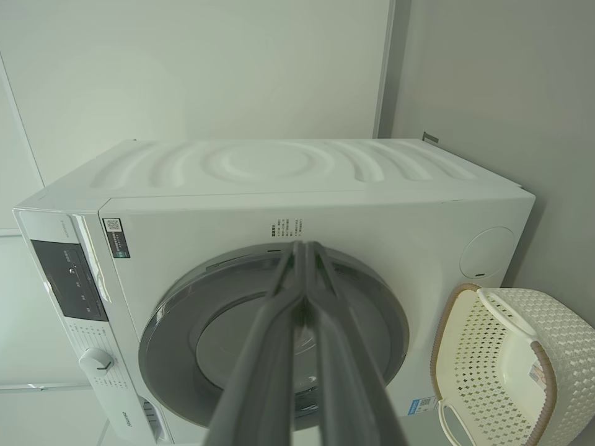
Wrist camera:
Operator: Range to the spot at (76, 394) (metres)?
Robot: 1.254 metres
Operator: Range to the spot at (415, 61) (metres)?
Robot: 0.901 metres
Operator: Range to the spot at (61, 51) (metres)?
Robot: 0.786 metres
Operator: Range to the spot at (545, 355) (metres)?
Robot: 0.368 metres
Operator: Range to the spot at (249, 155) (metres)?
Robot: 0.603 metres
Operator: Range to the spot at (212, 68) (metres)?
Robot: 0.856 metres
